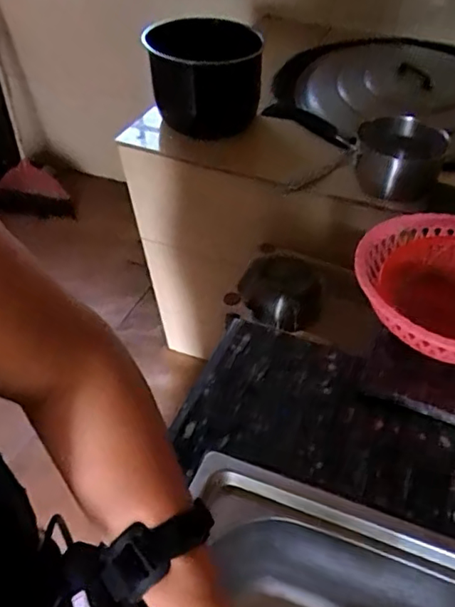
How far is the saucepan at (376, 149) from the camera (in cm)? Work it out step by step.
Opposite edges: (263, 115), (449, 133)
Physical size ≈ 36.3 cm
Size in pixels = √((449 − 263)² + (133 − 115)²) = 187 px
Focal length ≈ 540 px
Distance from the camera = focal length × physical size ÷ size in pixels = 540 × 36.3 ÷ 187 = 104.8 cm
